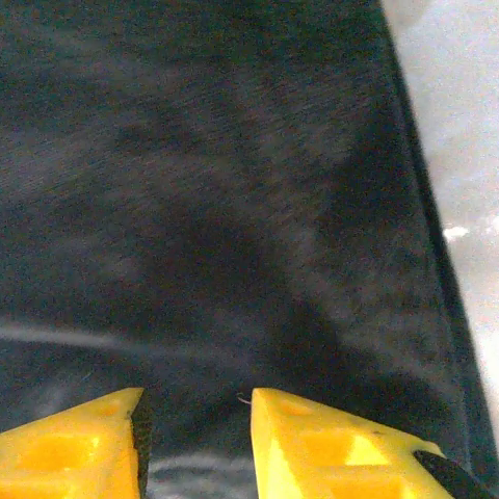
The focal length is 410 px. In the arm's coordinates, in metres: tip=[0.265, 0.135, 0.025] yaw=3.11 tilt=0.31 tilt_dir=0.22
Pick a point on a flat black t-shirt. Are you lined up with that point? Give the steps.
Flat black t-shirt: pixel (178, 208)
Going straight down, the gripper lands at: (219, 356)
Error right in the image ≈ -0.011 m
Error up in the image ≈ 0.041 m
Image right, in the arm's axes = (cos(yaw), sin(yaw)) = (cos(3.11), sin(3.11)) = (-1.000, 0.032)
Image up, in the arm's axes = (-sin(yaw), cos(yaw)) = (-0.032, -1.000)
Move = error right × image right + error up × image up = -0.011 × (-1.000, 0.032) + 0.041 × (-0.032, -1.000) = (0.010, -0.041) m
Target = tip + move = (0.265, 0.135) + (0.010, -0.041) = (0.275, 0.094) m
Length of the move = √(0.010² + (-0.041)²) = 0.042 m
Lined up (within 0.02 m)? 0.042 ≥ 0.02, so no
